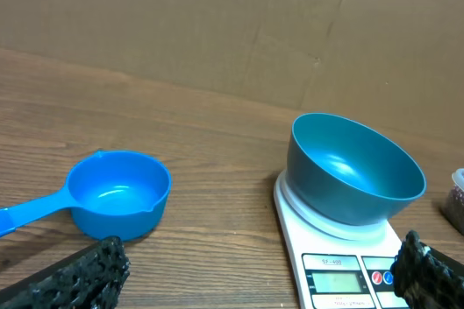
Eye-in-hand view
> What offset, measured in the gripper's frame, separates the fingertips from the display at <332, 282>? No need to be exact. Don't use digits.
Right: six centimetres / down: sixteen centimetres / forward: twelve centimetres
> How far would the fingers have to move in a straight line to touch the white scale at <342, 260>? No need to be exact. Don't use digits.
Twenty-three centimetres
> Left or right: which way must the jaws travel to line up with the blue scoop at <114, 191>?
Left
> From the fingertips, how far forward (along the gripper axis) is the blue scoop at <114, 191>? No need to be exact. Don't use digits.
Eighteen centimetres
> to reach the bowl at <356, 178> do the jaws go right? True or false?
True
